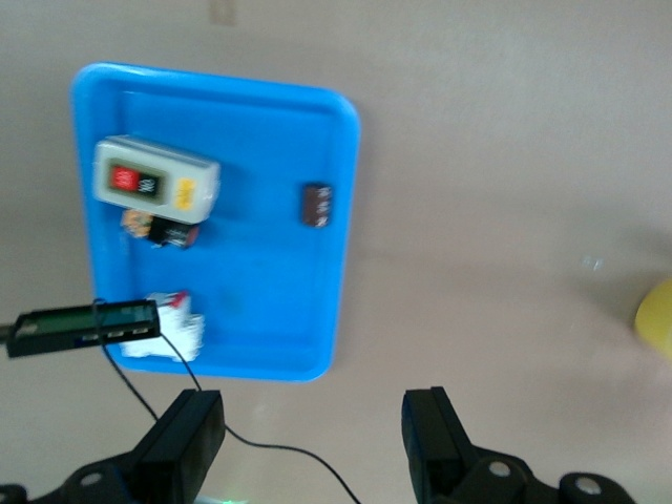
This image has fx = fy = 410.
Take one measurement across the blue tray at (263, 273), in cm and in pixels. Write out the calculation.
Actual span ≈ 26.3 cm
Edge pixels: (85, 210), (346, 240)
Span in pixels = sqrt((346 - 85)^2 + (240 - 210)^2) = 263 px
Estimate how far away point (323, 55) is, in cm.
38.3
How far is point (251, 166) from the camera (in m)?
0.421
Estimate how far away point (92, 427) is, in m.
0.549
